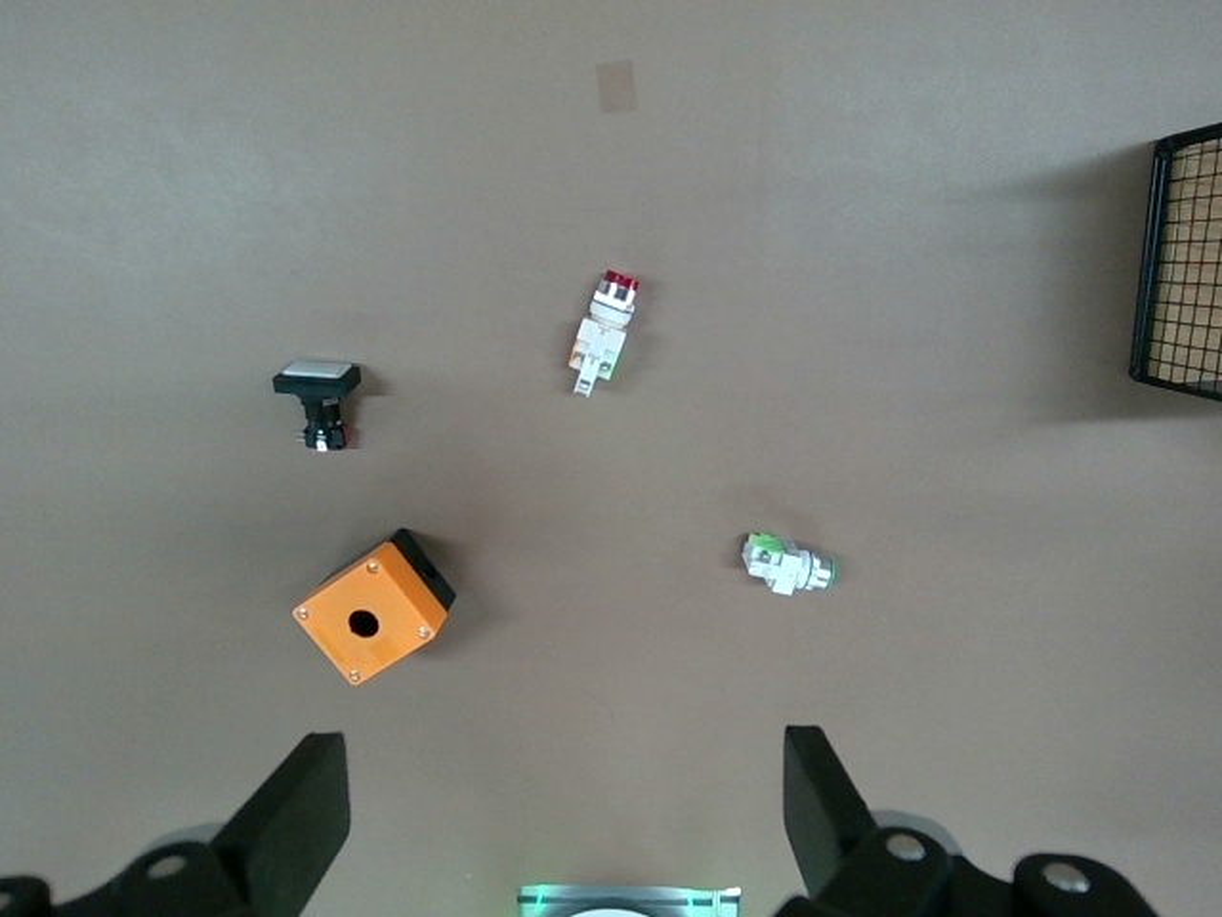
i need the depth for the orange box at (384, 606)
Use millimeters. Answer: 513 millimeters
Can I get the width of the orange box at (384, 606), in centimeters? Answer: 9.6 centimeters
